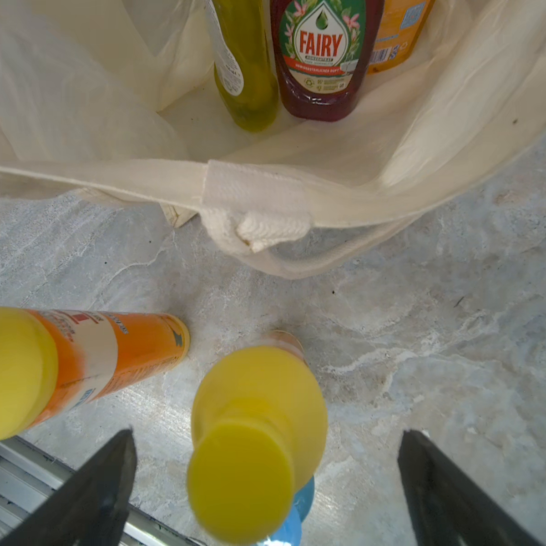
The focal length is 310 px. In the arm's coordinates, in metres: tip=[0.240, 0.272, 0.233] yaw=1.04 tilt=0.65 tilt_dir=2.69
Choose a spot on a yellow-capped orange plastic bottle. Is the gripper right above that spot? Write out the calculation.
Yellow-capped orange plastic bottle: pixel (9, 366)
Where the gripper would land: (276, 447)
Error right in the image ≈ -0.107 m
Error up in the image ≈ 0.020 m
Image right, in the arm's axes = (cos(yaw), sin(yaw)) = (cos(1.04), sin(1.04)) = (0.506, 0.862)
Image up, in the arm's axes = (-sin(yaw), cos(yaw)) = (-0.862, 0.506)
Move = error right × image right + error up × image up = -0.107 × (0.506, 0.862) + 0.020 × (-0.862, 0.506) = (-0.071, -0.082) m
New position = tip + move = (0.240, 0.272) + (-0.071, -0.082) = (0.169, 0.190) m
Distance to move = √((-0.071)² + (-0.082)²) = 0.108 m
Lined up (within 0.02 m)? 0.108 ≥ 0.02, so no
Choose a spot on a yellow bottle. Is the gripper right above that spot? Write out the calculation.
Yellow bottle: pixel (246, 82)
Where the gripper would land: (276, 447)
Error right in the image ≈ -0.037 m
Error up in the image ≈ 0.244 m
Image right, in the arm's axes = (cos(yaw), sin(yaw)) = (cos(1.04), sin(1.04)) = (0.506, 0.862)
Image up, in the arm's axes = (-sin(yaw), cos(yaw)) = (-0.862, 0.506)
Move = error right × image right + error up × image up = -0.037 × (0.506, 0.862) + 0.244 × (-0.862, 0.506) = (-0.229, 0.092) m
New position = tip + move = (0.240, 0.272) + (-0.229, 0.092) = (0.011, 0.364) m
Distance to move = √((-0.229)² + 0.092²) = 0.247 m
Lined up (within 0.02 m)? 0.247 ≥ 0.02, so no
